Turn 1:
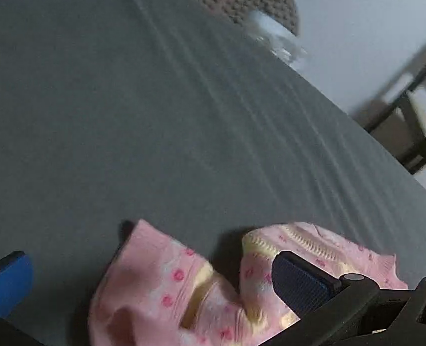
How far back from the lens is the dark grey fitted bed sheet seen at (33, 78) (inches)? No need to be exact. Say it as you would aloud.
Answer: nine inches
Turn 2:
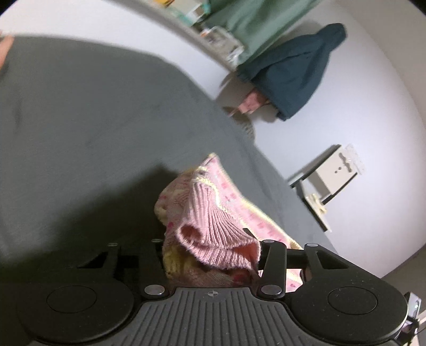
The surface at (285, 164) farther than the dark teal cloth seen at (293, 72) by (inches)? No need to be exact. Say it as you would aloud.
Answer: twenty-four inches
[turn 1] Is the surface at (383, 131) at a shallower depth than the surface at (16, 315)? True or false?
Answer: false
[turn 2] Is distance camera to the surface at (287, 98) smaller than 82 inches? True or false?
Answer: true
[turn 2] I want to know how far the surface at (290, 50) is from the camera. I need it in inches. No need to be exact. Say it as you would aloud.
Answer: thirty-nine inches
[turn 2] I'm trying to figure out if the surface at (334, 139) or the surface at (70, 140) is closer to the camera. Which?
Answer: the surface at (70, 140)
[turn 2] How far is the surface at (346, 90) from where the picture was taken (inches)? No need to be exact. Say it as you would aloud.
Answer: fifty-two inches
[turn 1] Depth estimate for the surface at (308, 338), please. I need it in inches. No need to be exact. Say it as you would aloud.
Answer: three inches
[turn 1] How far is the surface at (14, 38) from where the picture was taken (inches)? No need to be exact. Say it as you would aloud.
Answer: nine inches
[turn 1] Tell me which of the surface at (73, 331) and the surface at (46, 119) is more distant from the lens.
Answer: the surface at (46, 119)
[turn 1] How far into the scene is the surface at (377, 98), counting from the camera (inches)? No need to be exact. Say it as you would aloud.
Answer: sixty-three inches
